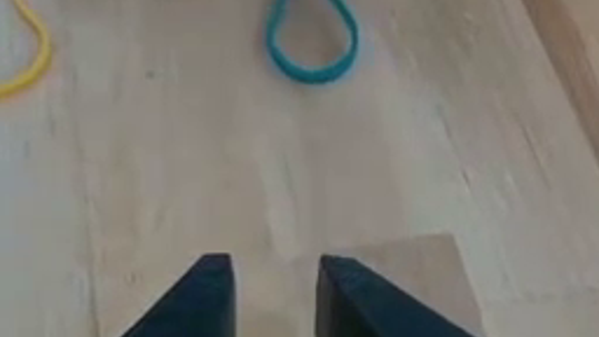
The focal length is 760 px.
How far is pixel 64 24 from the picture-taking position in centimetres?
21.2

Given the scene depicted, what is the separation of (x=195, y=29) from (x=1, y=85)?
56 millimetres

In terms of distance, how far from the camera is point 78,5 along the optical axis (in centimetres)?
21.6

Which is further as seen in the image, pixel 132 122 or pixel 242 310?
pixel 132 122

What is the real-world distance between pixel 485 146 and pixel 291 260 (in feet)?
0.201

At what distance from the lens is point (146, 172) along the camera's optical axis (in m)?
0.192

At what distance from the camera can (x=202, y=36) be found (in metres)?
0.215

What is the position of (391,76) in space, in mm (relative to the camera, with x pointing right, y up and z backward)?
(25, 25, -214)

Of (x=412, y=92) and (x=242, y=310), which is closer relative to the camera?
(x=242, y=310)

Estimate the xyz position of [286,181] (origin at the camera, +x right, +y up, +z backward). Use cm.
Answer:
(-0.4, -0.3, -19.5)

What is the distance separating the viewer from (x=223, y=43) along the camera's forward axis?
214mm

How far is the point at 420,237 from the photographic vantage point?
19.1 centimetres

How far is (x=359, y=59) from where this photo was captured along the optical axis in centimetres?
21.6

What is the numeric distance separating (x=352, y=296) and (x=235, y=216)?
9.9cm

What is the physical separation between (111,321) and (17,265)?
2.7 cm

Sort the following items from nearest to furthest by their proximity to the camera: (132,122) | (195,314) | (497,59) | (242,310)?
(195,314) → (242,310) → (132,122) → (497,59)

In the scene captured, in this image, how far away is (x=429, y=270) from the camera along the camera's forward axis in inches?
7.36

